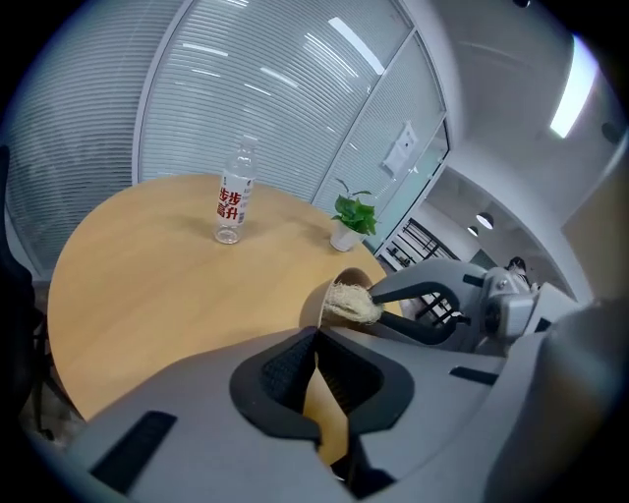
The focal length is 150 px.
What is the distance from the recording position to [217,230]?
11.64 inches

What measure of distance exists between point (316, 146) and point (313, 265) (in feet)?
2.644

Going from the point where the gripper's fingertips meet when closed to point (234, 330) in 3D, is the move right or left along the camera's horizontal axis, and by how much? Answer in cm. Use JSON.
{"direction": "left", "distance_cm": 12.6}

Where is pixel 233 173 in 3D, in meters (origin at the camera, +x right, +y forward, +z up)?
(-0.142, 0.225, 0.142)

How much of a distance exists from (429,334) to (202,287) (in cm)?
31.1

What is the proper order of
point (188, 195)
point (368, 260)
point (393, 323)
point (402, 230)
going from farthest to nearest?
1. point (402, 230)
2. point (368, 260)
3. point (188, 195)
4. point (393, 323)

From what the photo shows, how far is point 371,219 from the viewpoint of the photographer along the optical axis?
0.436 metres

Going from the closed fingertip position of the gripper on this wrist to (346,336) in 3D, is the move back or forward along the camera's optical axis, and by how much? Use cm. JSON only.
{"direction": "back", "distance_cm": 1.9}

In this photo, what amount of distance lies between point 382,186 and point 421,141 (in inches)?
28.01

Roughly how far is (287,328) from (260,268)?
13.9 cm

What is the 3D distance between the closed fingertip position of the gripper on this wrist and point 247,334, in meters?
0.155

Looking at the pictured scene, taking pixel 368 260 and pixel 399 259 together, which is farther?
pixel 399 259

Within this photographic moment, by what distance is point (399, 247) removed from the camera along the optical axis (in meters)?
2.613

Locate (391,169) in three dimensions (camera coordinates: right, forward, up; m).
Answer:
(0.787, 1.281, 0.851)

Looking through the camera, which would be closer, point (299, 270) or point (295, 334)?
point (295, 334)

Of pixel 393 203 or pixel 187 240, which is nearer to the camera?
pixel 187 240

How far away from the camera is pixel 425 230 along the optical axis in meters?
2.272

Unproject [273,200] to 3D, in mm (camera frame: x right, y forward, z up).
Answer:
(-177, 624, 233)

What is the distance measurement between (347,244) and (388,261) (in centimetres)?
263.5

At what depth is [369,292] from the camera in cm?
14.2

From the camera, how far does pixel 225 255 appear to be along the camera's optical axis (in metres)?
0.288

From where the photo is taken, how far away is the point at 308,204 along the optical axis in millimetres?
790

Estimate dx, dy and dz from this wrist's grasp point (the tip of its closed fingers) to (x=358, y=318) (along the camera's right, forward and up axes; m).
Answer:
(0.034, 0.019, -0.008)

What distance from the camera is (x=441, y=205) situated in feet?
9.748

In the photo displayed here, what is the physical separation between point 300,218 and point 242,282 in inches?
15.80

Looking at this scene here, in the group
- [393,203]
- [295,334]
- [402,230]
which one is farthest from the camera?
[402,230]

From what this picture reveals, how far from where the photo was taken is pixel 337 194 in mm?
1163
